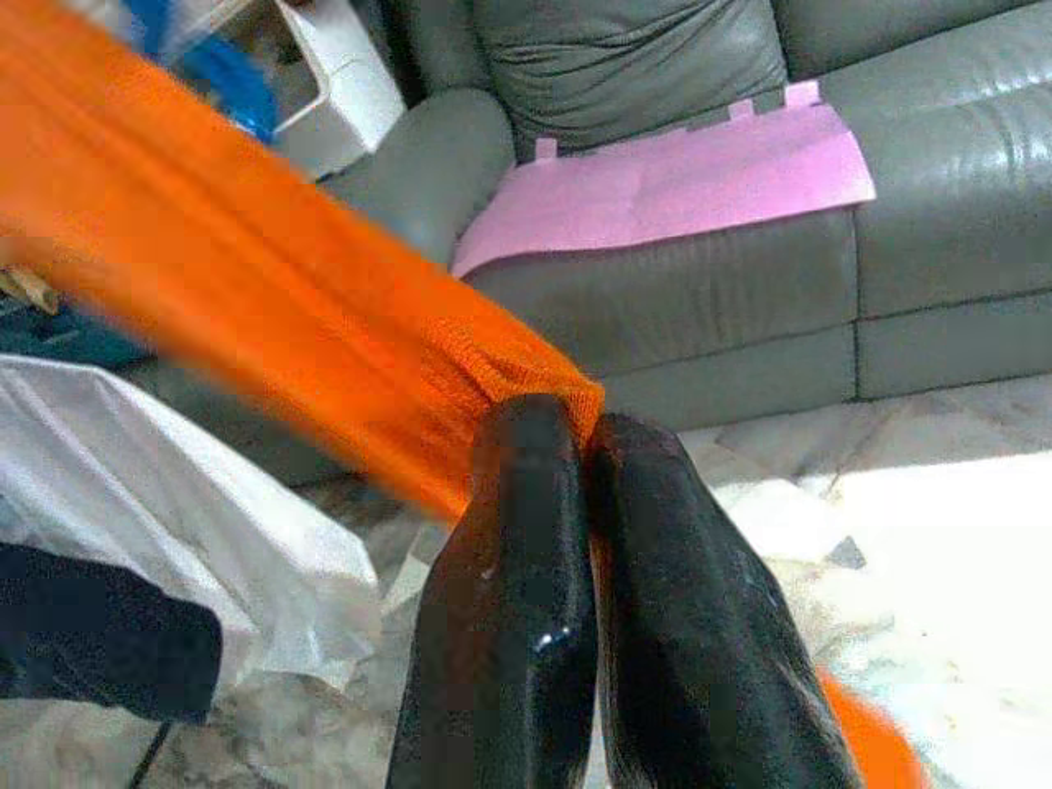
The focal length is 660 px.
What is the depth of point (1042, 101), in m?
0.746
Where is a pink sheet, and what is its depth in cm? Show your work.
Location: (691, 173)
Edge pixels: (482, 212), (853, 137)
Span in pixels = √((853 − 482)² + (212 − 137)²) = 379 px
Real span ≈ 50.2 cm
Distance from the camera = focal length × real span ÷ span in pixels = 660 × 50.2 ÷ 379 = 87.4 cm
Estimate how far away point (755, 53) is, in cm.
105.2
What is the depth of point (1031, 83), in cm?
78.6
